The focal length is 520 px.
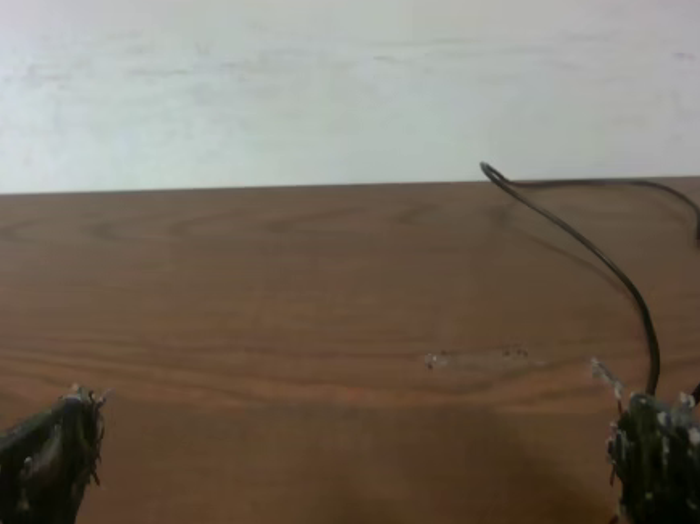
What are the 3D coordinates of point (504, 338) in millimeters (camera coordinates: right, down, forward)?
(110, 54, 372)

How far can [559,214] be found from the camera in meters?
0.53

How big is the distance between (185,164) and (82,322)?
27.1 cm

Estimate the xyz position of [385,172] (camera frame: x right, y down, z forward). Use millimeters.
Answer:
(41, -105, 616)

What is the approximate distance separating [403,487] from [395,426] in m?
0.04

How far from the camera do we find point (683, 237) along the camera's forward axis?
18.65 inches

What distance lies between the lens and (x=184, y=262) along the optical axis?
1.609 ft

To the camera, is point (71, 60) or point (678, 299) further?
point (71, 60)

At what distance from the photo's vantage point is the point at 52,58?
578 mm

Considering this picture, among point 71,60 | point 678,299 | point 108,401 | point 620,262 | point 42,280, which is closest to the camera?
point 108,401

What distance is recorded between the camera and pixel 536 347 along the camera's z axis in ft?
1.19

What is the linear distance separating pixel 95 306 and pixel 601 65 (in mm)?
539

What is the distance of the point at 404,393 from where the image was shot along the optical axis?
1.095 feet

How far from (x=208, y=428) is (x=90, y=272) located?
0.25 meters

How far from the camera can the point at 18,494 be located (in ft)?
0.24

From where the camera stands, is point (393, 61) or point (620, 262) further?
point (393, 61)

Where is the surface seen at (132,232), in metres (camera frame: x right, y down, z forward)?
(-0.233, -0.032, 0.555)

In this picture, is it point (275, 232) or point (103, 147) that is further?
point (103, 147)

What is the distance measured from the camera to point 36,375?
1.210ft

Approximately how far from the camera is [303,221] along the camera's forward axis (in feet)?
1.81

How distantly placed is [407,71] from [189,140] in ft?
0.87

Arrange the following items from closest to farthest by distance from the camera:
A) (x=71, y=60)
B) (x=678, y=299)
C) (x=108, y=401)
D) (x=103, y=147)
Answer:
(x=108, y=401) → (x=678, y=299) → (x=71, y=60) → (x=103, y=147)

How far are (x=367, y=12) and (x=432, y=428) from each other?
1.365 feet
